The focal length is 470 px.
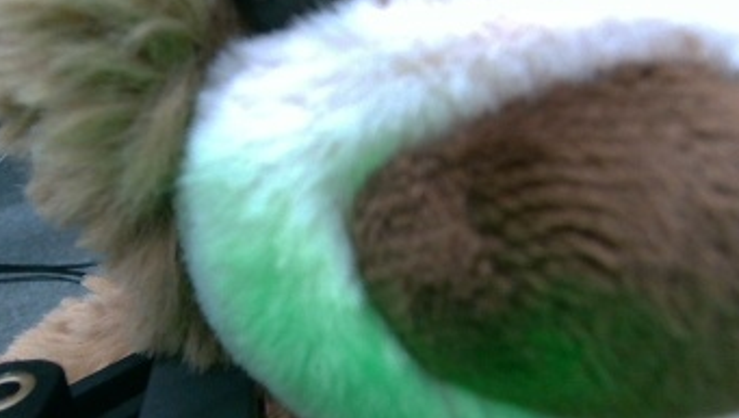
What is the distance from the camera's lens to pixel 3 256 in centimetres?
130.0

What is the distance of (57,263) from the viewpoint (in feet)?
4.269

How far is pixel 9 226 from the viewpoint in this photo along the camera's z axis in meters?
1.397

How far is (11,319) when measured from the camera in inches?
45.22

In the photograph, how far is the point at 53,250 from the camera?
1.338 metres
